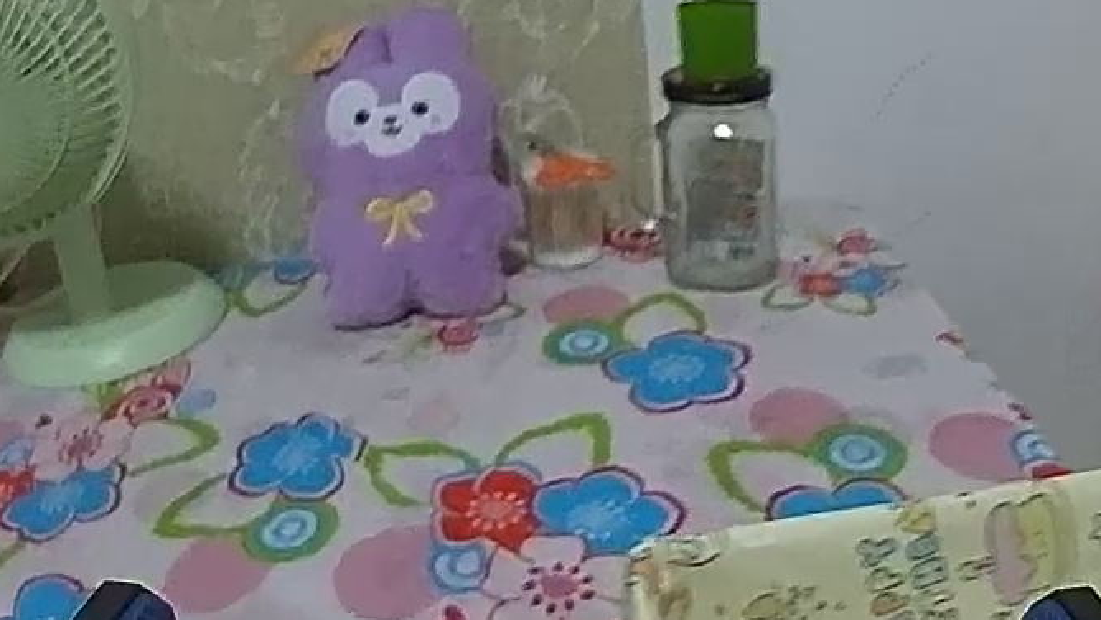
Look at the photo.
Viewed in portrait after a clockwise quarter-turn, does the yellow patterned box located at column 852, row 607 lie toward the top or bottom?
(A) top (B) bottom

(B)

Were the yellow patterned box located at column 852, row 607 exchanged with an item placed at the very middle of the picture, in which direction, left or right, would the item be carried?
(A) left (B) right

(B)

